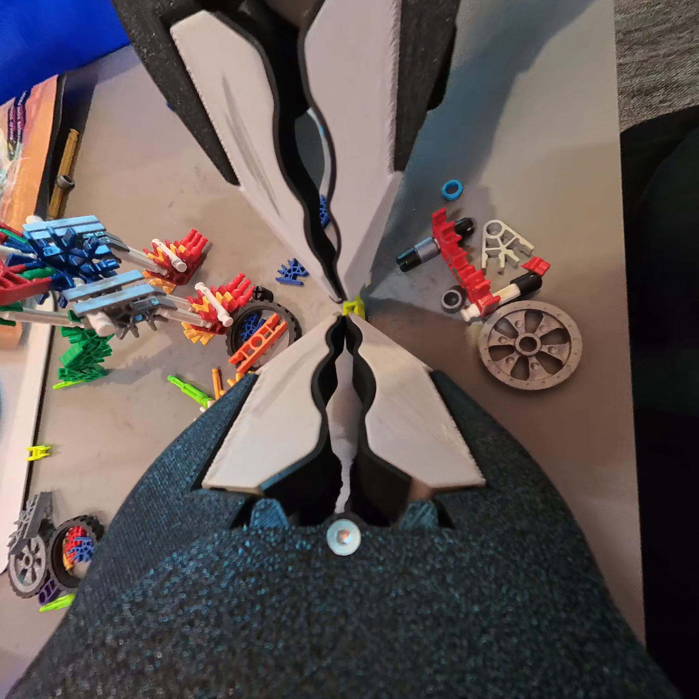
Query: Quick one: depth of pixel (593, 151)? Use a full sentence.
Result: Measured from the camera, pixel (593, 151) is 132mm away.
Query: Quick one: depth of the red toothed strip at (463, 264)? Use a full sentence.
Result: Measured from the camera, the red toothed strip at (463, 264) is 134mm away.
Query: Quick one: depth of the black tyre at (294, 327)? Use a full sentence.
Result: Measured from the camera, the black tyre at (294, 327) is 161mm away.
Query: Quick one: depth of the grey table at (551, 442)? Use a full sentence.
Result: Measured from the camera, the grey table at (551, 442) is 121mm away.
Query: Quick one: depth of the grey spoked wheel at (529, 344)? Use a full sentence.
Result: Measured from the camera, the grey spoked wheel at (529, 344) is 128mm away.
